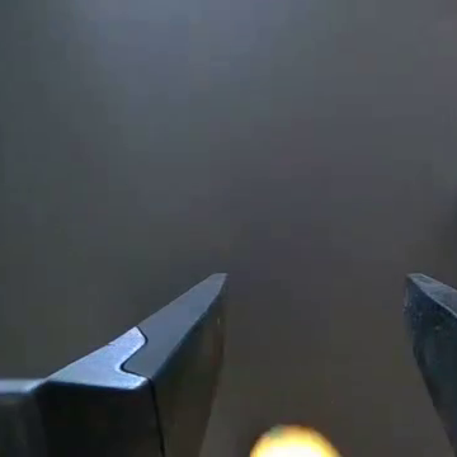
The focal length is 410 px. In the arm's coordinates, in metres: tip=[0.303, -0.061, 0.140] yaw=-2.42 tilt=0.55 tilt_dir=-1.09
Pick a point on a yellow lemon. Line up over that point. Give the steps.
Yellow lemon: pixel (304, 437)
Spot straight below the gripper: (268, 301)
Error right in the picture ≈ 0.023 m
Error up in the picture ≈ -0.081 m
Picture right, in the arm's axes = (cos(yaw), sin(yaw)) = (cos(-2.42), sin(-2.42)) = (-0.751, -0.661)
Picture up, in the arm's axes = (-sin(yaw), cos(yaw)) = (0.661, -0.751)
Move = error right × picture right + error up × picture up = 0.023 × (-0.751, -0.661) + (-0.081) × (0.661, -0.751) = (-0.071, 0.046) m
Target = tip + move = (0.303, -0.061) + (-0.071, 0.046) = (0.232, -0.015) m
Distance to move = √((-0.071)² + 0.046²) = 0.085 m
Lined up already (within 0.02 m)? 0.085 ≥ 0.02, so no
